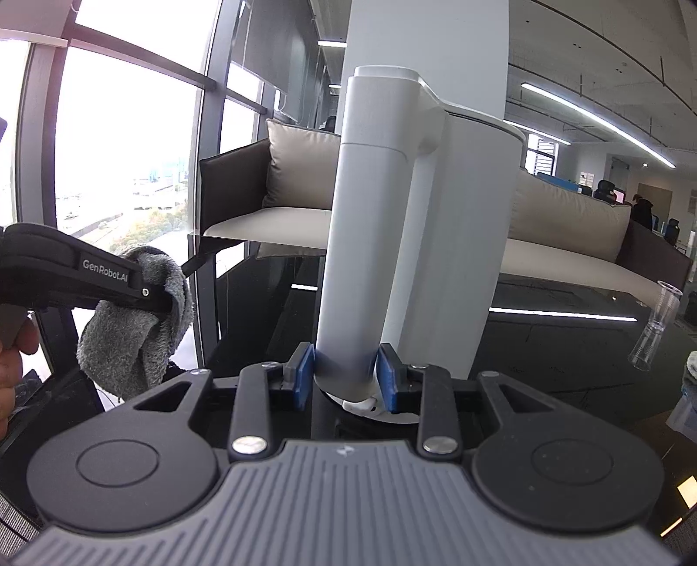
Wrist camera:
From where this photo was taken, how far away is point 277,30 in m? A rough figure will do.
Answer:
2.7
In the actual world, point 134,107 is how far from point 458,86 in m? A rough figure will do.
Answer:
1.8
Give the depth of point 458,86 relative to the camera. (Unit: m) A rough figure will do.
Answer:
1.6
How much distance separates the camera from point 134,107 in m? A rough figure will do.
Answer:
1.3
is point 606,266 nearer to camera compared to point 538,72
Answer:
Yes.
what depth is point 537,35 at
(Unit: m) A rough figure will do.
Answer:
3.8
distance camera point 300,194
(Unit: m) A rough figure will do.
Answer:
1.4
